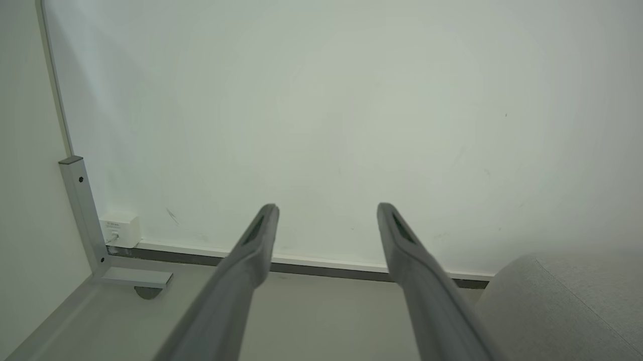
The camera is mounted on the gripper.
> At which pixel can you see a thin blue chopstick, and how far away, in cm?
I can't find the thin blue chopstick in this picture.
> From the camera, how far is the grey metal post?
Around 53.4 cm.
